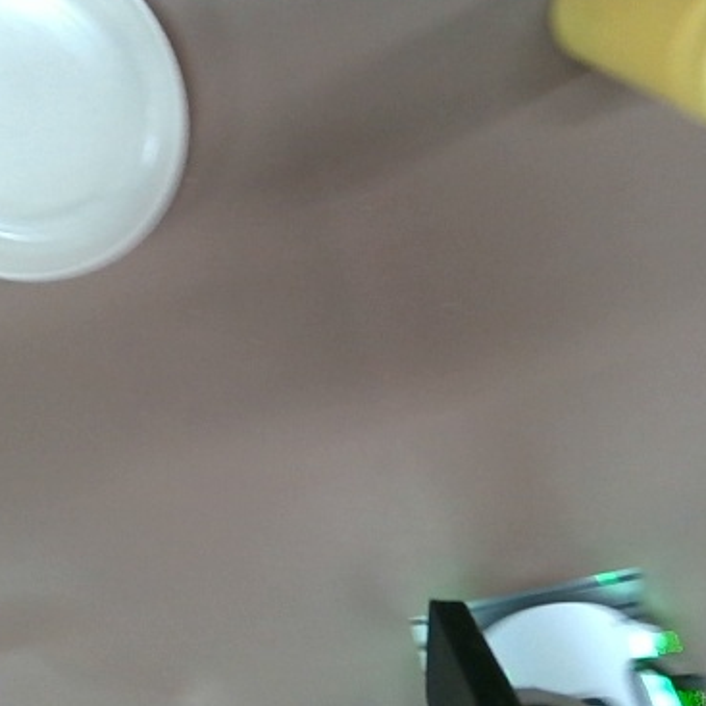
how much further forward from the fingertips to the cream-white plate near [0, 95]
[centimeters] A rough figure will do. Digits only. 28
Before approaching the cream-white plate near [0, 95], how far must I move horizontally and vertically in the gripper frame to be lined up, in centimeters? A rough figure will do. 14 left, then 17 up
